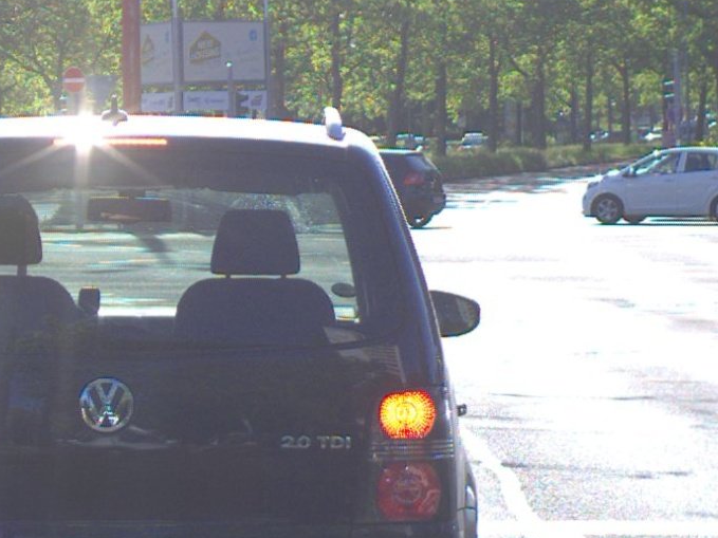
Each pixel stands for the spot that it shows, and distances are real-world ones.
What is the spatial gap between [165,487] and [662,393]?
1683cm

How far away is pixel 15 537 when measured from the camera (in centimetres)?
796

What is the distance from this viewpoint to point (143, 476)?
802 cm

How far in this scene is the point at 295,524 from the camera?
7975 millimetres

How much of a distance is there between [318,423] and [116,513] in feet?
1.60

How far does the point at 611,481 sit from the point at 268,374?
9.48 meters

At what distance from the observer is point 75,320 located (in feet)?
32.0

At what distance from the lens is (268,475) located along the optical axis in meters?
8.08

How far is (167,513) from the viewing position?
799cm

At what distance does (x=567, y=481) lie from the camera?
17.4 meters

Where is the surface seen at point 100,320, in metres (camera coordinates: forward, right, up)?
(9.76, -0.70, -0.14)

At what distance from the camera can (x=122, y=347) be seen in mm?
9935

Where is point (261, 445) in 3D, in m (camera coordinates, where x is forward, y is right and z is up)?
(7.98, -0.21, -0.39)

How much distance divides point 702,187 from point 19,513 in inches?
2447

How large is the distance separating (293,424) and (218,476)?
0.70 ft

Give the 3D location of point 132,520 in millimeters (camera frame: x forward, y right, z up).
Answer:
(8035, -501, -554)

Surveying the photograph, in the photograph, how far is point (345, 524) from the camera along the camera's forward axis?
800 centimetres
